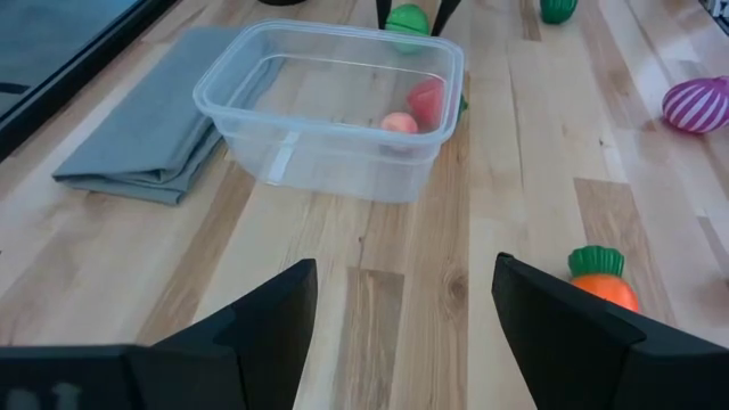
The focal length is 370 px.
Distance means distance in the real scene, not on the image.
- distance from the spot at pixel (466,52) to the spot at pixel (31,301): 46.2cm
- distance between the spot at pixel (76,62) and the spot at pixel (539,280): 49.3cm
- the spot at pixel (645,133) depth (from camera): 35.0cm
- the spot at pixel (31,301) range from camera: 24.4cm
- the spot at pixel (466,52) or the spot at pixel (539,280) in front: the spot at pixel (539,280)
- the spot at pixel (670,160) distance from lens: 32.9cm
